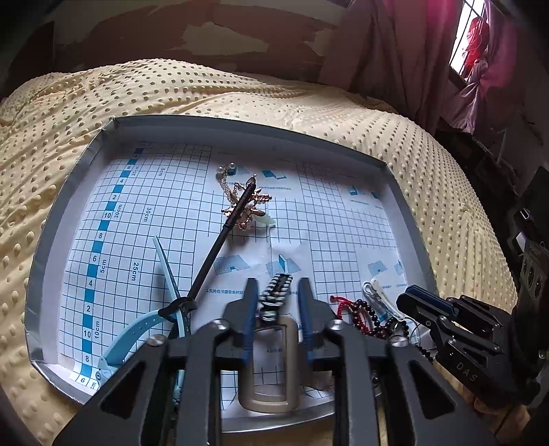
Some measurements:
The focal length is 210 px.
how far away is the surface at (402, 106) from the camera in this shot 73.4 centimeters.
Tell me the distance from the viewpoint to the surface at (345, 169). 24.6 centimeters.
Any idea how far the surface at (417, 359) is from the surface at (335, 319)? 3.9 centimeters.
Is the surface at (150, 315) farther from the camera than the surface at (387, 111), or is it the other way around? The surface at (387, 111).
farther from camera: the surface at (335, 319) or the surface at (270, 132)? The surface at (270, 132).
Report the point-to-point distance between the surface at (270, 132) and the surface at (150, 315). 19.9 centimeters.
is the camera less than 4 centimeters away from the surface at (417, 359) No.
